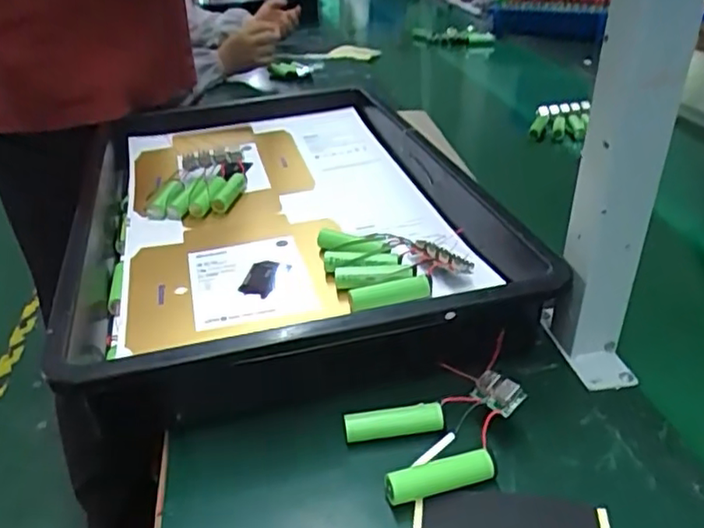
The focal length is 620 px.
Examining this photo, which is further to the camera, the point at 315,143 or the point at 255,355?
the point at 315,143

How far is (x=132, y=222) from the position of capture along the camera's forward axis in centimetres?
65.1

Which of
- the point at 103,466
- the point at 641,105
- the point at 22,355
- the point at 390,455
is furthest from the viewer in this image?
the point at 22,355

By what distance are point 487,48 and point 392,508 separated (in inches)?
45.97

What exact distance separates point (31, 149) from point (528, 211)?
0.749 metres

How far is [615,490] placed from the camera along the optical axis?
0.373 metres

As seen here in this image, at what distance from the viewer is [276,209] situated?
0.662 metres

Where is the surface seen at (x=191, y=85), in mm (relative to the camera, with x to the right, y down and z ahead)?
(-267, -299, 1039)

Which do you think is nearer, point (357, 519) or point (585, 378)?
point (357, 519)

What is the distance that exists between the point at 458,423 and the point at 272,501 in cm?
12.7

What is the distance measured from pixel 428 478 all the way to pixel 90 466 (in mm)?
725

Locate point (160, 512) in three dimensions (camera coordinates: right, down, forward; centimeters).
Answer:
(-11.5, 15.0, 37.5)

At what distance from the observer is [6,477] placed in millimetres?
1419

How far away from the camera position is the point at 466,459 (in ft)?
1.243

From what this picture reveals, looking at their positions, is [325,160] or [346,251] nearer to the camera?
[346,251]

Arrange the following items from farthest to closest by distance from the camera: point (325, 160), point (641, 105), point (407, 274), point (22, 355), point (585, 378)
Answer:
point (22, 355) → point (325, 160) → point (407, 274) → point (585, 378) → point (641, 105)

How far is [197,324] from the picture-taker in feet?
1.653

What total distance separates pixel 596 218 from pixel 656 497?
0.173 m

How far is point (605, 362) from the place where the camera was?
1.506ft

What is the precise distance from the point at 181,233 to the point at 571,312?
1.247 ft

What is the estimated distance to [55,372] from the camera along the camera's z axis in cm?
37.1

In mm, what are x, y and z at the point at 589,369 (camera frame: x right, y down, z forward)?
(175, 78, 458)

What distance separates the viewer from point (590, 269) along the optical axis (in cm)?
42.4
